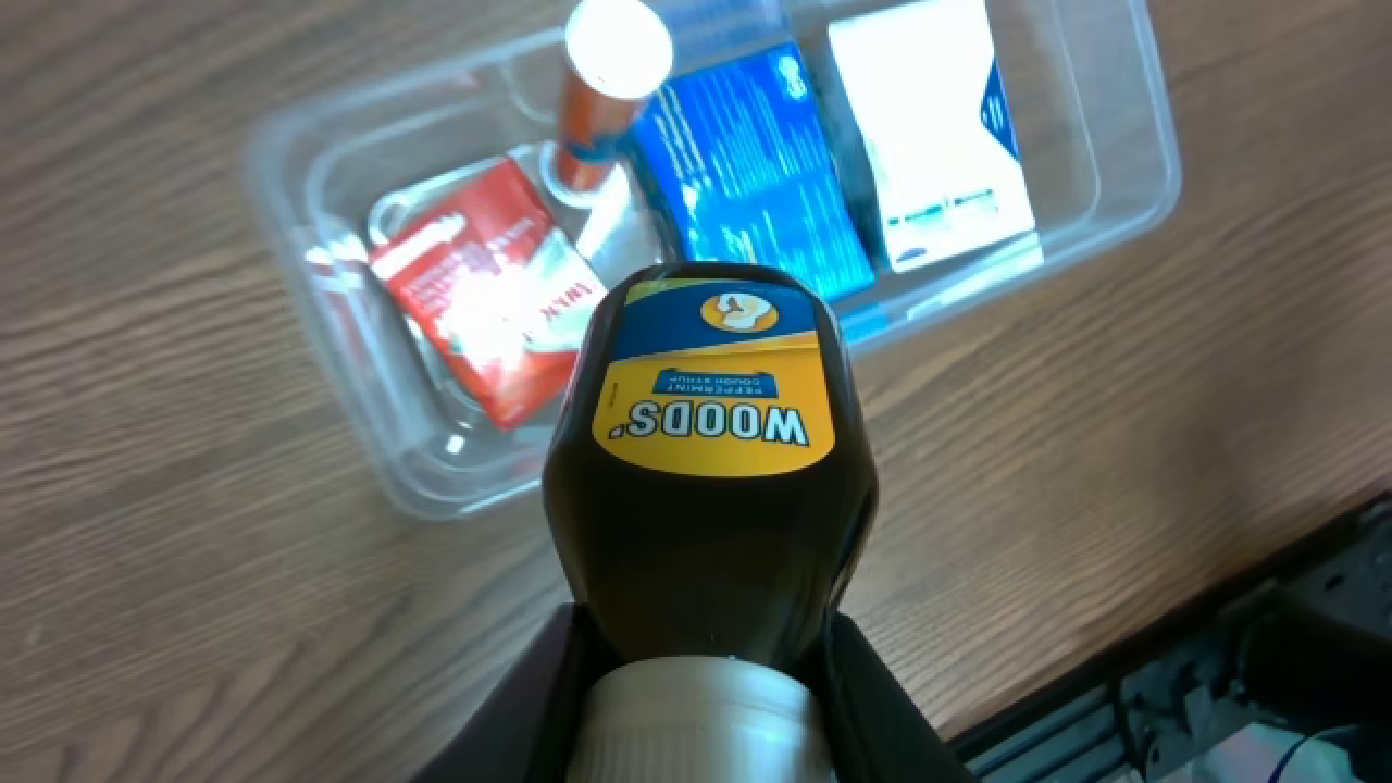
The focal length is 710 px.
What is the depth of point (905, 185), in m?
0.31
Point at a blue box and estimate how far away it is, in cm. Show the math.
Position in the image: (736, 172)
Edge pixels: (664, 218), (831, 163)
Size in the image = sqrt((831 - 664)^2 + (218 - 163)^2) = 176 px
True size ≈ 7.6 cm
Depth = focal length * true size / size in the image = 710 * 7.6 / 176 = 30.7 cm
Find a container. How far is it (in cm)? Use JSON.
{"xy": [370, 151], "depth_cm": 29.8}
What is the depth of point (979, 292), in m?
0.37
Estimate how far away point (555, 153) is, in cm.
29.6
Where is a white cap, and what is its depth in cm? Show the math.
Position in the image: (692, 718)
Edge pixels: (583, 719), (818, 719)
Size in the image = 818 - 583 = 235 px
True size ≈ 2.5 cm
Depth = focal length * true size / size in the image = 710 * 2.5 / 235 = 7.6 cm
